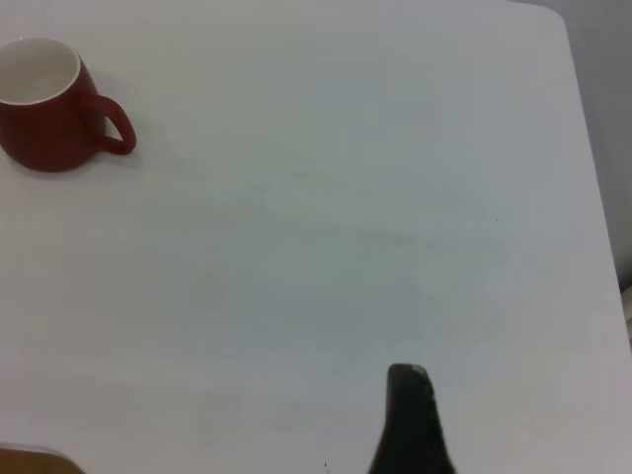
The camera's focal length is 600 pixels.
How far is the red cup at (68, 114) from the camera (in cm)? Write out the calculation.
Real span ≈ 10.6 cm
Endpoints: (68, 46), (68, 169)
Span in the image = 169 − 46 = 123 px
Distance from the camera = focal length × real span ÷ span in the image = 600 × 10.6 ÷ 123 = 51.7 cm
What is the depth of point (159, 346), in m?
0.479
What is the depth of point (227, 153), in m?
0.581
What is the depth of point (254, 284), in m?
0.513
